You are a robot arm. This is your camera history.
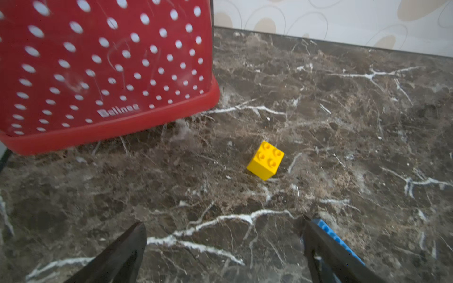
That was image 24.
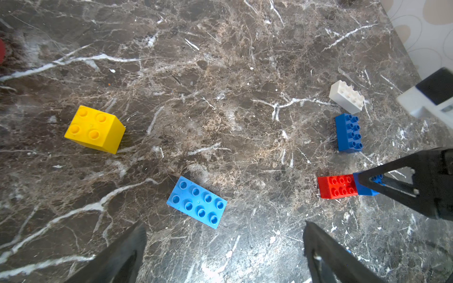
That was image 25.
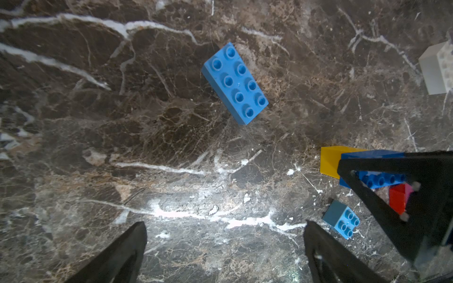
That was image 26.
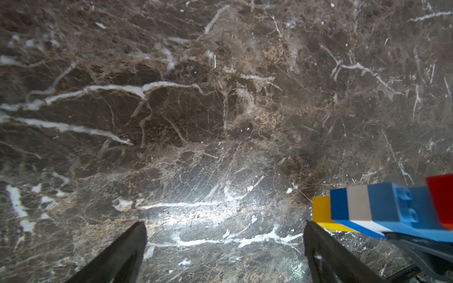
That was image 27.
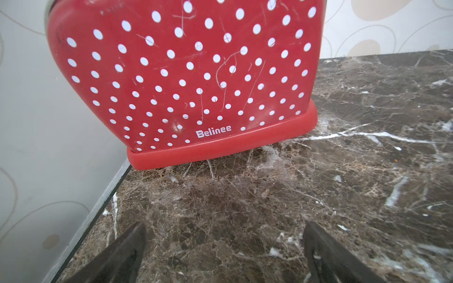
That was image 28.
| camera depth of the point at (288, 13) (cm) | 12.1 |
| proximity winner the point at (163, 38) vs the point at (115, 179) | point at (163, 38) |
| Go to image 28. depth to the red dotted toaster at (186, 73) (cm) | 14.0 |
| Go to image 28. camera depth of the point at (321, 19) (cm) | 12.9 |
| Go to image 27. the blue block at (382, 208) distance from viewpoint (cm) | 13.7 |
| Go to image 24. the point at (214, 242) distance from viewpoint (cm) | 19.2 |
